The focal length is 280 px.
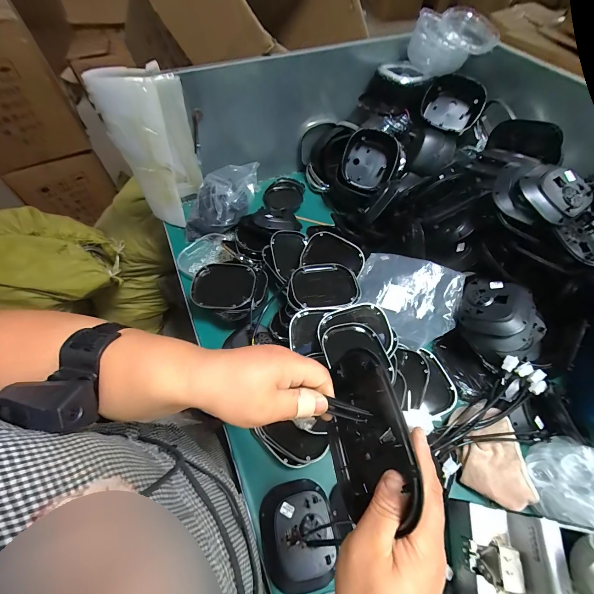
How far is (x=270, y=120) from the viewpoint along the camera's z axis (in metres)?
0.811

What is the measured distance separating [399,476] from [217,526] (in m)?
0.179

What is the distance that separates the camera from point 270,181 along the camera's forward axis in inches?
37.75

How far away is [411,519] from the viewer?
0.191m

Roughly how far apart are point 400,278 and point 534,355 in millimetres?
319

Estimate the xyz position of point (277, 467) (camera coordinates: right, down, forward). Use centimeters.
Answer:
(-3.6, 32.2, 53.3)

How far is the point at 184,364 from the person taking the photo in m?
0.242

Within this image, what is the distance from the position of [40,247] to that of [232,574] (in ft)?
4.210

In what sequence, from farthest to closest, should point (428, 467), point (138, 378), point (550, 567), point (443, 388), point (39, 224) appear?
point (39, 224) → point (443, 388) → point (550, 567) → point (138, 378) → point (428, 467)

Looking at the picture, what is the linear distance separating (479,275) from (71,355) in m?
0.683

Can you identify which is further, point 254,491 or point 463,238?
point 463,238

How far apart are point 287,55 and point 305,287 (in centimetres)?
56.7

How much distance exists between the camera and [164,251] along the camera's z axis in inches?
43.91

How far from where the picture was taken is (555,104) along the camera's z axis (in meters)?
0.729

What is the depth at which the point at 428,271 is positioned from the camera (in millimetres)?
640

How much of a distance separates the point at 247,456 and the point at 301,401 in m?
0.379

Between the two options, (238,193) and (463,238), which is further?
(238,193)

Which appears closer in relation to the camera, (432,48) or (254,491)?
(254,491)

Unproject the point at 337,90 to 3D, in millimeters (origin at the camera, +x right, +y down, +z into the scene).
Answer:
(117, -601, 824)

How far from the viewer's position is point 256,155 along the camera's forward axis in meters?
0.874

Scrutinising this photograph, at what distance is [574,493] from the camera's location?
1.465 feet

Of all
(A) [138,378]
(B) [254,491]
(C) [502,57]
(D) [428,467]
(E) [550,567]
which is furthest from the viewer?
(C) [502,57]

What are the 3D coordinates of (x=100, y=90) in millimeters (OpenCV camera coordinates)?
(-445, -468, 641)
